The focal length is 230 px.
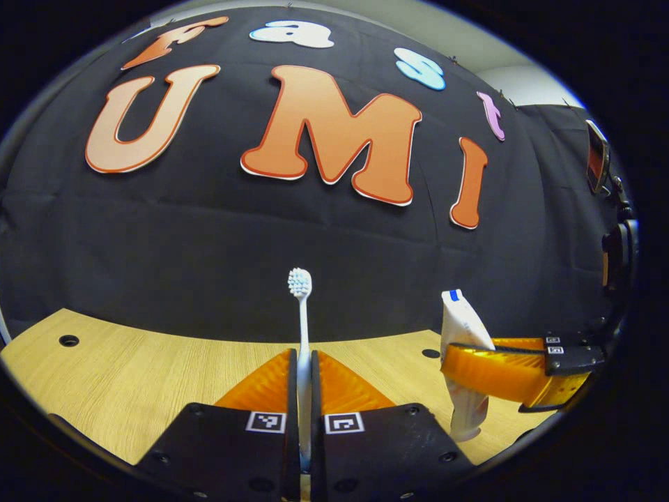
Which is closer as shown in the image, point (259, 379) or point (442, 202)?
point (259, 379)

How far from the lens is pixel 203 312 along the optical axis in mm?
404

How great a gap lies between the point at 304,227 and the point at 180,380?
0.420 m

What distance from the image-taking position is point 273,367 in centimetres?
10.9

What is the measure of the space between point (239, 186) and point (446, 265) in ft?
2.013

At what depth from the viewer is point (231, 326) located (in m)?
0.435

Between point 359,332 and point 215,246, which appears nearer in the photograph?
point 215,246

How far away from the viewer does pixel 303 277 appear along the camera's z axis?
0.512ft

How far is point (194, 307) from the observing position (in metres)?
0.395

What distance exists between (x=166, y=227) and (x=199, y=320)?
0.787 ft

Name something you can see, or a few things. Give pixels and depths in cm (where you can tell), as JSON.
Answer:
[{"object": "toothbrush", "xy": [302, 328]}, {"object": "toothpaste", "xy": [460, 323]}, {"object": "desktop", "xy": [137, 369], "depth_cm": 22.8}]

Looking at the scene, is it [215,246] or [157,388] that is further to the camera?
[215,246]

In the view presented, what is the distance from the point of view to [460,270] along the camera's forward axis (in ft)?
2.199

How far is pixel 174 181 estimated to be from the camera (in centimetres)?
32.6

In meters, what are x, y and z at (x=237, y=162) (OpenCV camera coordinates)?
(-0.178, -0.195, 0.365)

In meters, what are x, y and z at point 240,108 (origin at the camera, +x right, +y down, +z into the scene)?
(-0.178, -0.334, 0.336)

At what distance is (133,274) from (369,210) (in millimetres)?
548

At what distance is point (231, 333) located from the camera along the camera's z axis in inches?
17.35
